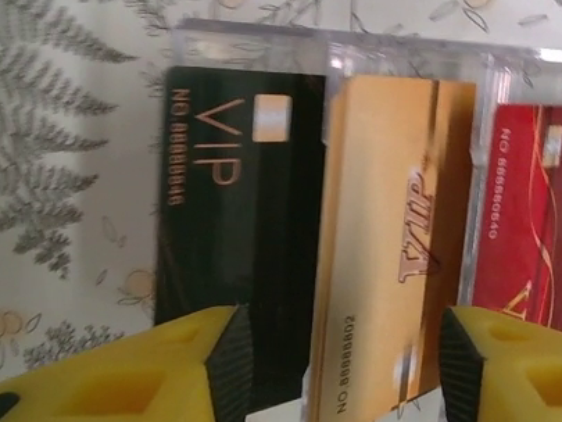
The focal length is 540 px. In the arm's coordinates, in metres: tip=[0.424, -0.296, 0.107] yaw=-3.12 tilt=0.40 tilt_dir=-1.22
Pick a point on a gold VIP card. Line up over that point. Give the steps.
Gold VIP card: pixel (386, 232)
Where the gripper would land: (362, 273)
Offset right in the picture ~ 0.005 m
Offset up in the picture ~ 0.008 m
Picture right, in the arm's axes = (cos(yaw), sin(yaw)) = (cos(-3.12), sin(-3.12)) = (-1.000, -0.022)
Picture up, in the arm's axes = (-sin(yaw), cos(yaw)) = (0.022, -1.000)
Move = offset right * picture right + offset up * picture up = 0.005 * (-1.000, -0.022) + 0.008 * (0.022, -1.000) = (-0.005, -0.008) m
New position = tip + move = (0.424, -0.296) + (-0.005, -0.008) = (0.419, -0.304) m
Length of the move = sqrt((-0.005)**2 + (-0.008)**2) = 0.009 m
Lined up before the move (within 0.02 m)? 0.009 < 0.02, so yes
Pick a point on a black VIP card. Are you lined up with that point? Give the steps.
Black VIP card: pixel (226, 203)
Where the gripper would land: (362, 273)
Offset right in the picture ~ -0.030 m
Offset up in the picture ~ 0.017 m
Picture right, in the arm's axes = (cos(yaw), sin(yaw)) = (cos(-3.12), sin(-3.12)) = (-1.000, -0.022)
Picture up, in the arm's axes = (-sin(yaw), cos(yaw)) = (0.022, -1.000)
Move = offset right * picture right + offset up * picture up = -0.030 * (-1.000, -0.022) + 0.017 * (0.022, -1.000) = (0.030, -0.016) m
New position = tip + move = (0.424, -0.296) + (0.030, -0.016) = (0.454, -0.312) m
Length of the move = sqrt(0.030**2 + (-0.016)**2) = 0.034 m
Lined up (within 0.02 m)? 0.034 >= 0.02, so no
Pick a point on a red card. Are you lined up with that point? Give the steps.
Red card: pixel (546, 208)
Where the gripper would land: (362, 273)
Offset right in the picture ~ 0.047 m
Offset up in the picture ~ 0.009 m
Picture right, in the arm's axes = (cos(yaw), sin(yaw)) = (cos(-3.12), sin(-3.12)) = (-1.000, -0.022)
Picture up, in the arm's axes = (-sin(yaw), cos(yaw)) = (0.022, -1.000)
Move = offset right * picture right + offset up * picture up = 0.047 * (-1.000, -0.022) + 0.009 * (0.022, -1.000) = (-0.047, -0.010) m
New position = tip + move = (0.424, -0.296) + (-0.047, -0.010) = (0.377, -0.306) m
Length of the move = sqrt((-0.047)**2 + (-0.010)**2) = 0.048 m
Lined up (within 0.02 m)? 0.048 >= 0.02, so no
